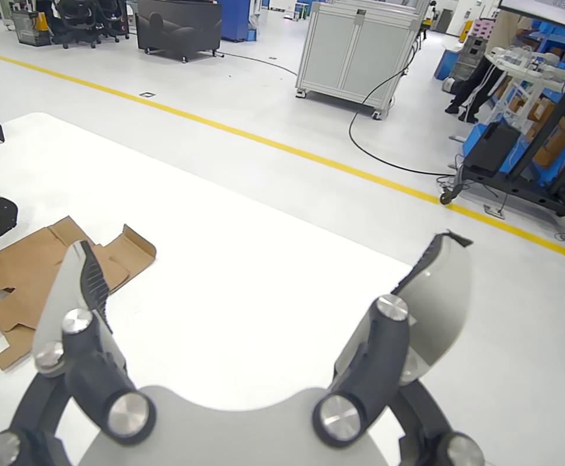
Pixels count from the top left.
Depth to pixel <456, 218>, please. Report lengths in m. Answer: Close to 1.87 m.
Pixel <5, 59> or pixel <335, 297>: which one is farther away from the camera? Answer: My answer is pixel <5, 59>.
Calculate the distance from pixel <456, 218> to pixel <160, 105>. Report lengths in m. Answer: Straight line: 2.49 m.
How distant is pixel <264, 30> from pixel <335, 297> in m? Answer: That's roughly 6.90 m.
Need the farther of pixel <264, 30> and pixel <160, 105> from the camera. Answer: Pixel <264, 30> lies farther out.
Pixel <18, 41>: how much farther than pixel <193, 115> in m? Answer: Roughly 0.97 m.
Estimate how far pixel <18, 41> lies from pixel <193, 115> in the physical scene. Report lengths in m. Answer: That's roughly 3.61 m.
